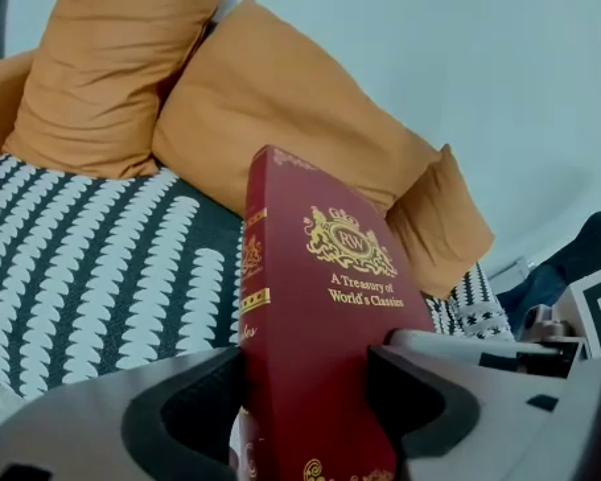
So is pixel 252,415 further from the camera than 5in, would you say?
no
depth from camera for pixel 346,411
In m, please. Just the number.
0.07
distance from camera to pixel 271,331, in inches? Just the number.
3
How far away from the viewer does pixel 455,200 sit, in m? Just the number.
0.45
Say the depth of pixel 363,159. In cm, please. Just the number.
30
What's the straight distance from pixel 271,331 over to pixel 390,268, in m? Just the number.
0.10
